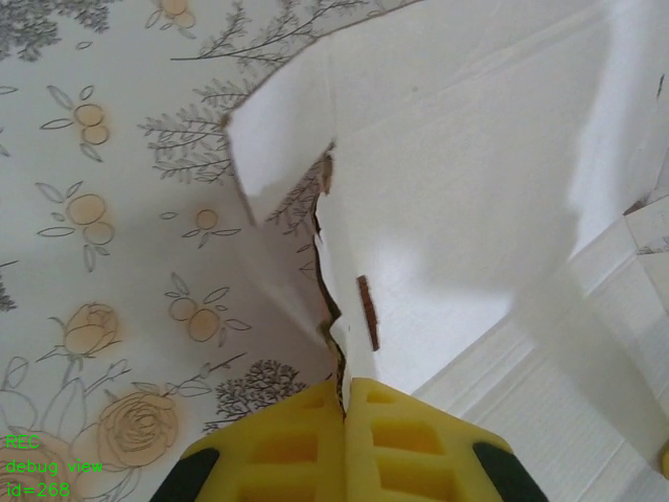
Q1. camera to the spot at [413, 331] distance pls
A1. 18.1 cm

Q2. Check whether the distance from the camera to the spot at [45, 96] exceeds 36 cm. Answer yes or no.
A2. No

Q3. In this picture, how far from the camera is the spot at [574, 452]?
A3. 21.5 cm

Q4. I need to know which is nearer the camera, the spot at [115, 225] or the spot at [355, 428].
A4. The spot at [355, 428]

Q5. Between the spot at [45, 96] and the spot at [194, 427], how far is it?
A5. 13.7 cm

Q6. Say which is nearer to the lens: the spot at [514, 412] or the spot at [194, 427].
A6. The spot at [194, 427]

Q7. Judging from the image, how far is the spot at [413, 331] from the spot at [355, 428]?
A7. 11.6 cm

